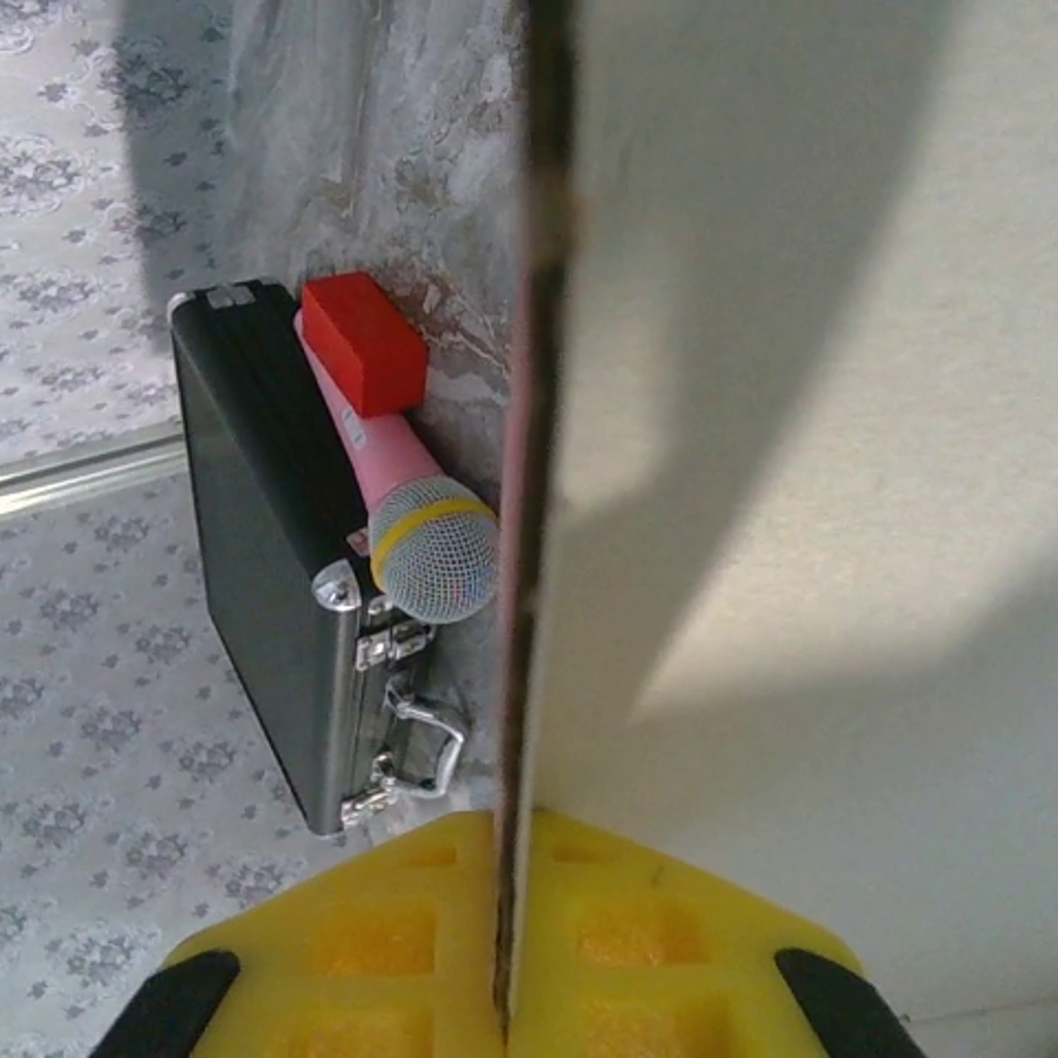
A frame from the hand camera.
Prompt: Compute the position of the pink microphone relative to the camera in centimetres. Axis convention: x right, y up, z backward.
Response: [-2.3, 0.0, -31.1]

